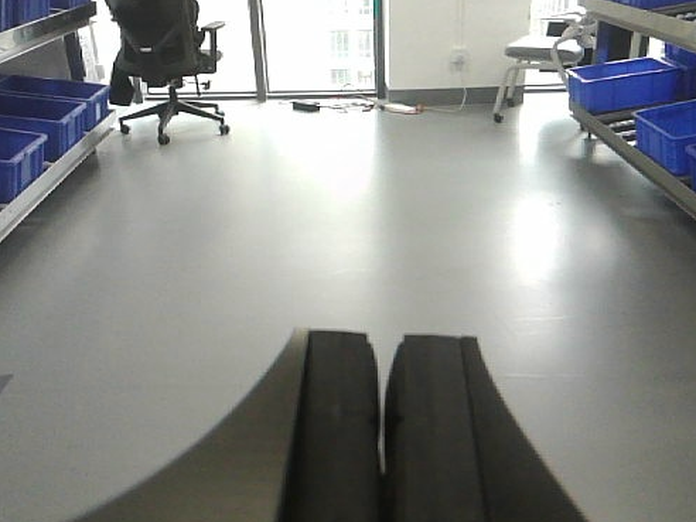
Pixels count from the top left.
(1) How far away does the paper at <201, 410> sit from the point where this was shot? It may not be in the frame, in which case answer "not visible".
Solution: not visible
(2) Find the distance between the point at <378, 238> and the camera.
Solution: About 2.6 m.
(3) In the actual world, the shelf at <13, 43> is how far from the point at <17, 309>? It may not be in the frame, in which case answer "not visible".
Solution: About 1.0 m.
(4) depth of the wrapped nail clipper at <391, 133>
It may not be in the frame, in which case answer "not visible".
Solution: not visible
